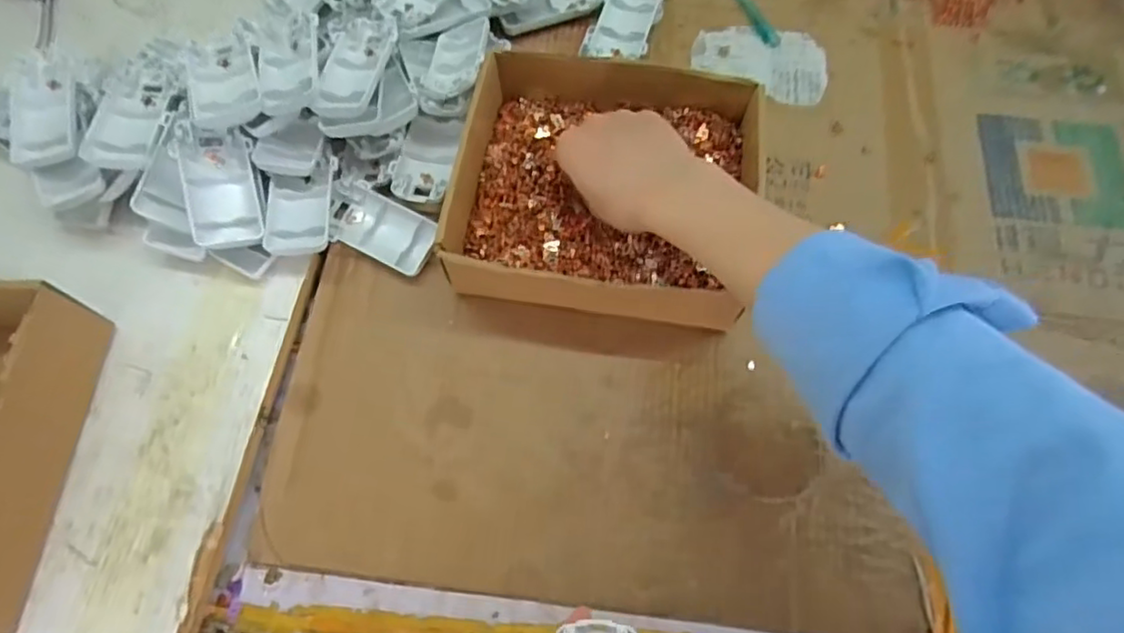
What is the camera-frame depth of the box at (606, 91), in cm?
46.6
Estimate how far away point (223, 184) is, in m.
0.457
